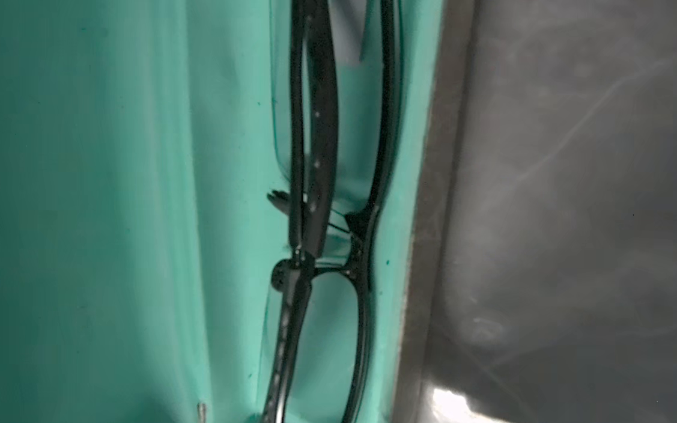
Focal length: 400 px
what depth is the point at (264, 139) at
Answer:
4.3 in
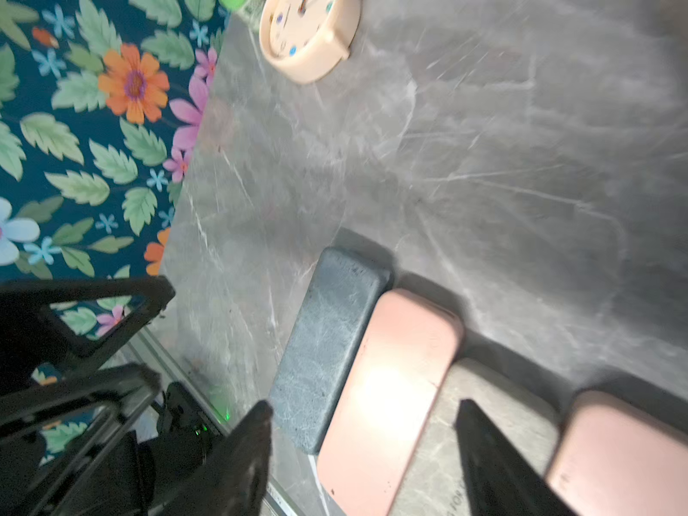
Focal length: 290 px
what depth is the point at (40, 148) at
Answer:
16.7 in
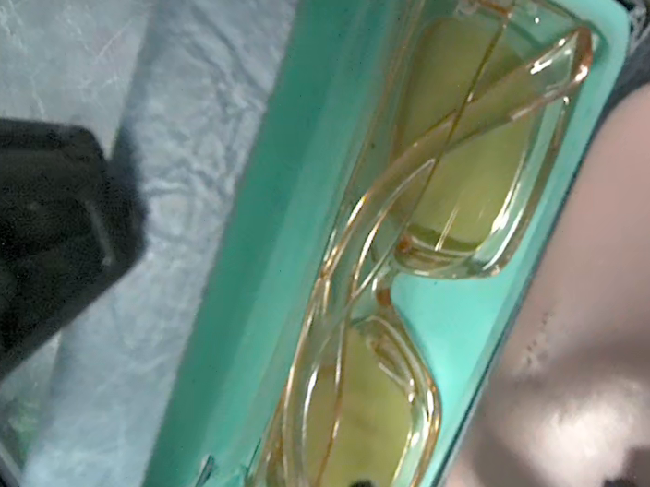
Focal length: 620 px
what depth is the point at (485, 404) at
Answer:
4.2 in
